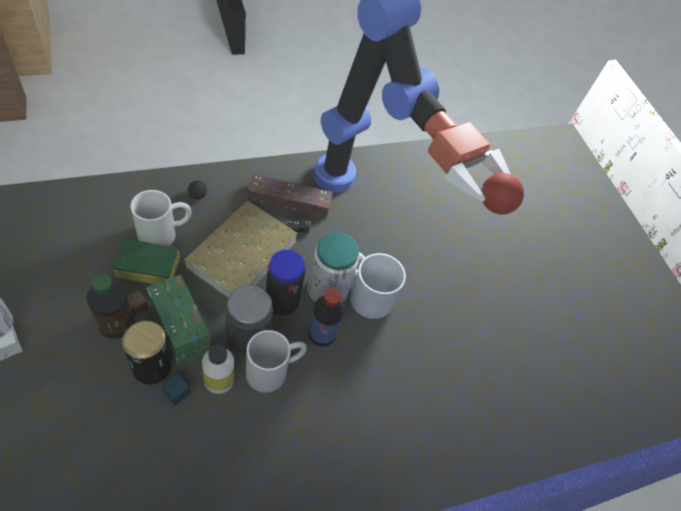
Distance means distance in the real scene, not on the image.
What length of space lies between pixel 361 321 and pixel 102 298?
0.473 metres

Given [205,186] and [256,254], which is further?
[205,186]

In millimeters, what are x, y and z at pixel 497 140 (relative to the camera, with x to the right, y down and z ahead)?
(402, -293, 1490)

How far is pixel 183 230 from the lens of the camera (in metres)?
1.197

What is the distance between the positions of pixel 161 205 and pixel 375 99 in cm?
183.8

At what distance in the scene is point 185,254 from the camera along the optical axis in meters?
1.166

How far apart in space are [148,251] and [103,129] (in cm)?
154.3

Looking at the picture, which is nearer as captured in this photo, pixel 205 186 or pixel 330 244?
pixel 330 244

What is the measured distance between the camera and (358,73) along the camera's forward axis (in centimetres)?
104.5

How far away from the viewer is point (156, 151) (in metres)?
2.410

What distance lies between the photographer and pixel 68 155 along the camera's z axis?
2.329 metres

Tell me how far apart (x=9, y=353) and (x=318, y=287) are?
21.43 inches

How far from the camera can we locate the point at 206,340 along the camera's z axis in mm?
1015

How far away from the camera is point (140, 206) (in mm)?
1134

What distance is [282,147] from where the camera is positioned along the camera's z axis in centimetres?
252.7

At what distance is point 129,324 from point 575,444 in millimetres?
837

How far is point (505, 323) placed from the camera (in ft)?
3.906

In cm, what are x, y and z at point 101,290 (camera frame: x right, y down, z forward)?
(-38.5, 5.7, 93.9)

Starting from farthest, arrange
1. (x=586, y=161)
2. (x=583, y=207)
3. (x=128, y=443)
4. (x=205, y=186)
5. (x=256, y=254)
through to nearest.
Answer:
(x=586, y=161) → (x=583, y=207) → (x=205, y=186) → (x=256, y=254) → (x=128, y=443)

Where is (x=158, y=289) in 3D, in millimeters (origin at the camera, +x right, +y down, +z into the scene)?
(-323, 60, 1035)

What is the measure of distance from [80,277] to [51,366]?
0.181 metres

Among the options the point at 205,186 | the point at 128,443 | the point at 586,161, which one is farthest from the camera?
the point at 586,161
